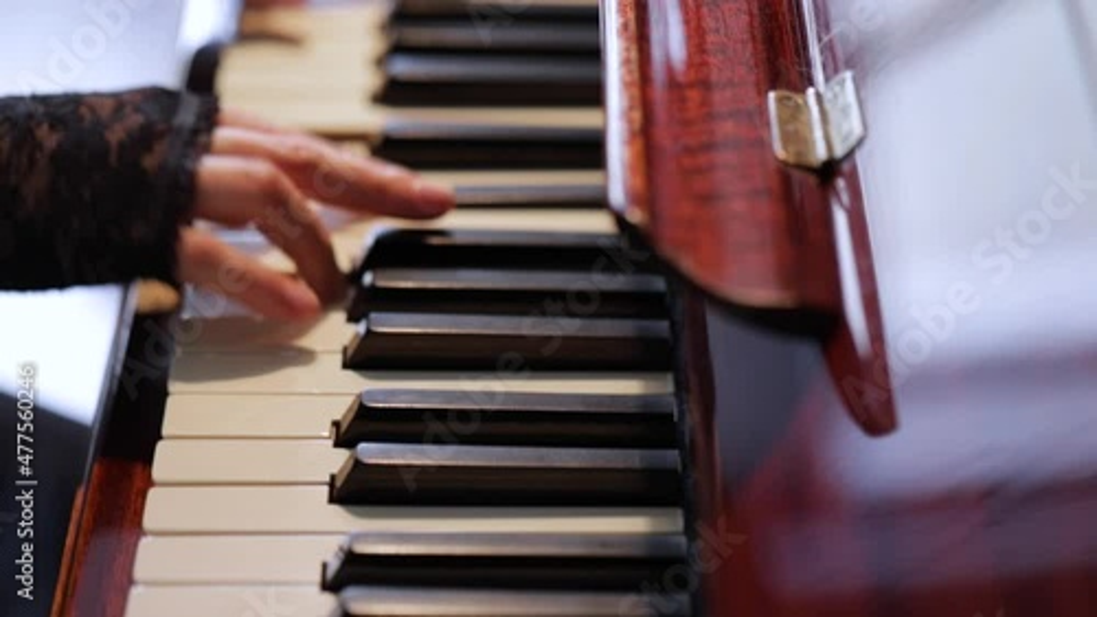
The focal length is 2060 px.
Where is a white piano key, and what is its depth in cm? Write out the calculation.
Location: (371, 519)
Endpoints: (148, 510), (679, 523)
Size in the image = √((679 - 148)² + (523 - 510)²) = 531 px
Real size ≈ 14.6 cm
Distance from the camera = focal length × real size / size in the image = 2060 × 14.6 / 531 = 56.6 cm
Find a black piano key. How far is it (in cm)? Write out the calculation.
Location: (507, 561)
Endpoints: (328, 565), (683, 561)
Size in the image = √((683 - 328)² + (565 - 561)²) = 355 px
Real size ≈ 9.5 cm
Distance from the camera = focal length × real size / size in the image = 2060 × 9.5 / 355 = 55.1 cm
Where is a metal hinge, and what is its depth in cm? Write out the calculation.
Location: (817, 124)
Endpoints: (773, 146), (858, 102)
Size in the image = √((858 - 773)² + (146 - 102)²) = 96 px
Real size ≈ 2.6 cm
Distance from the camera = focal length × real size / size in the image = 2060 × 2.6 / 96 = 55.8 cm
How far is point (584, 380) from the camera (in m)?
0.601
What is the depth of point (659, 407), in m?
0.586
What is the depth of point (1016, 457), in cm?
52.6
